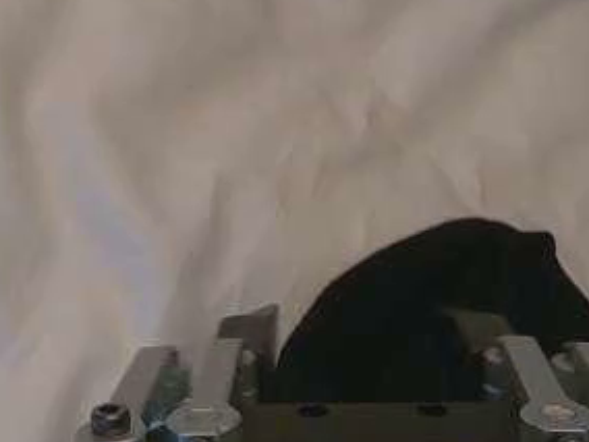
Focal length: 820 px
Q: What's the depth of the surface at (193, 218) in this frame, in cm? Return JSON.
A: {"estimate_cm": 23.7}
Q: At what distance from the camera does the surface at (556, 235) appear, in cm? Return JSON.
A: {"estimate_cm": 34.8}
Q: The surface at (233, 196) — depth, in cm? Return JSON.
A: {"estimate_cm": 25.3}
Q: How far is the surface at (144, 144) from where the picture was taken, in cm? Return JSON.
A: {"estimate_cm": 24.3}
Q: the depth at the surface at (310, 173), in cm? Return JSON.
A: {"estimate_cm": 28.1}
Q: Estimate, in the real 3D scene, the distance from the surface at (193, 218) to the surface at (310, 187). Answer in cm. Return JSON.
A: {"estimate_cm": 5.3}
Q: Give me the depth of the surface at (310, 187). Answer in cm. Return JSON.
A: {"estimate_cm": 27.7}
